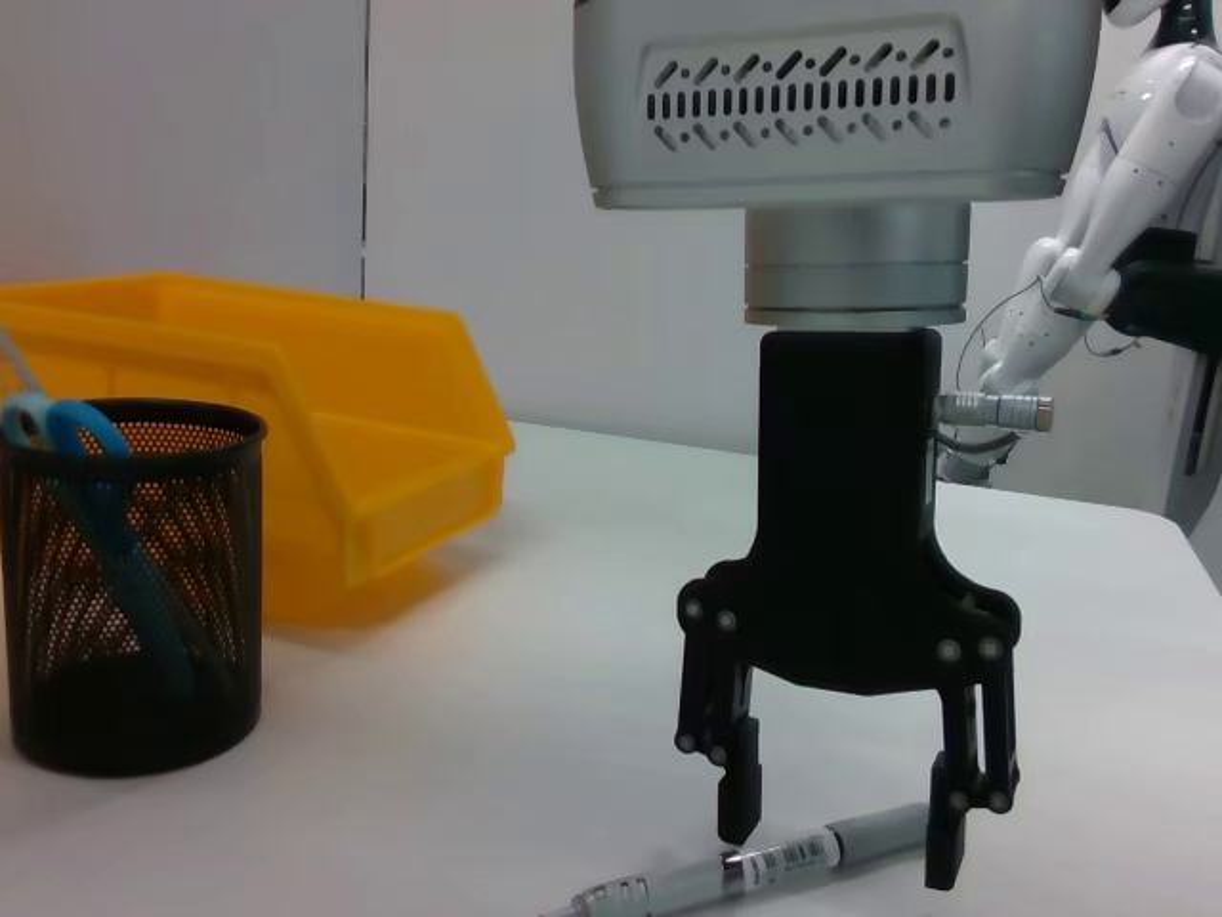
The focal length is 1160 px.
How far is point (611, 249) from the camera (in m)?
0.858
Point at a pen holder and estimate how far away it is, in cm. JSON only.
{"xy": [134, 553], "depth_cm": 35.4}
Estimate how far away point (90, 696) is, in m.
0.364
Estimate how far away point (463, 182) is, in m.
0.874
